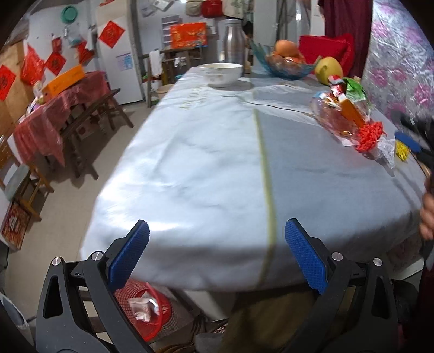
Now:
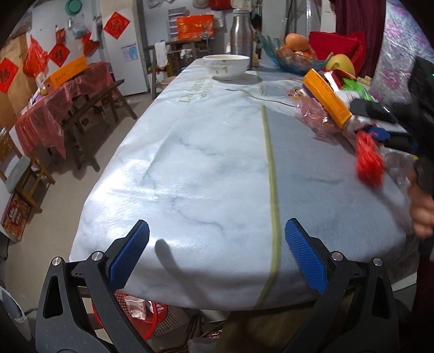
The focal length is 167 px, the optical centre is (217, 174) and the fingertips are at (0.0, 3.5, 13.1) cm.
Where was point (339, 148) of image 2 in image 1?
[326, 143]
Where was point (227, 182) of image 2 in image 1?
[228, 173]
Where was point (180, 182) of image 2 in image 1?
[186, 175]
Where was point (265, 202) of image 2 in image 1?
[260, 188]
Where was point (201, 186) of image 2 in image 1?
[205, 177]
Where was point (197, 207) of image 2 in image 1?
[202, 194]
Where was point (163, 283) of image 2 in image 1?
[173, 264]
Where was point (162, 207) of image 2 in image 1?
[170, 196]
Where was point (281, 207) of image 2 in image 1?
[275, 192]
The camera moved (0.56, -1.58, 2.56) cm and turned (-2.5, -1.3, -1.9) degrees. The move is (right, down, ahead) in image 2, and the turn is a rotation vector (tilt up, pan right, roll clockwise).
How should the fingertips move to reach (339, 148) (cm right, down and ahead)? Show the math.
Match in image 1: (326, 143)
Lens distortion: too large to triangulate
Estimated depth ≈ 19.5 cm
Right of the camera ≈ 17.8 cm
Down from the camera ≈ -3.8 cm
From the fingertips = (right, down, depth) − fingertips = (17.8, -3.8, 19.5) − (0.0, 3.5, 13.1) = (17.8, -7.3, 6.4) cm
Between the fingers? no
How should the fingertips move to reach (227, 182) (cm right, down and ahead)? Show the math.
Match in image 1: (228, 173)
Lens distortion: small
Without the rotation = (228, 173) rotated by (2.5, 1.3, 1.9) degrees = (232, 166)
Shift in y = 166 − 182 = -16 px
Pixels from centre = 166 − 174 = -8 px
Depth = (focal length × move down − pixels from centre × move ahead) / shift = (167 × (-1.58) − (-8) × 2.56) / (-16) = (-263.86 − (-20.48)) / (-16) = -243.38 / (-16) = 15.2 cm
Right of the camera = (x − centre x) × depth / focal length = (227 − 217) × 15.2 / 167 = 0.9 cm
Down from the camera = (y − centre y) × depth / focal length = (182 − 174) × 15.2 / 167 = 0.7 cm
From the fingertips = (right, down, depth) − fingertips = (0.9, 0.7, 15.2) − (0.0, 3.5, 13.1) = (0.9, -2.8, 2.1) cm
Between the fingers? no
